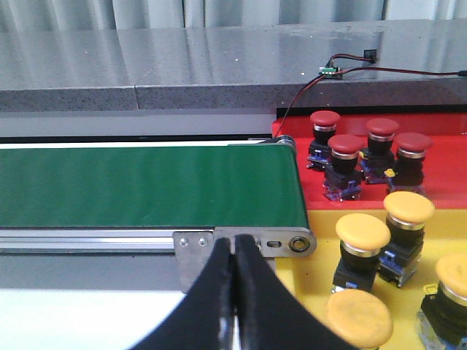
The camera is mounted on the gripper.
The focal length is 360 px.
**Question:** Suppose the fingers open to 6.7 centimetres. Is the red button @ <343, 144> narrow enough to slip between them? Format: JSON
**Answer:** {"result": true}

**Question:** which way would the red button have to go, left or right, to be in the middle of the frame horizontally? Format: JSON
**Answer:** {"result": "left"}

**Question:** With the yellow tray @ <307, 276> as the fixed target, is the red button moved down or up in the image? Format: JSON
**Answer:** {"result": "down"}

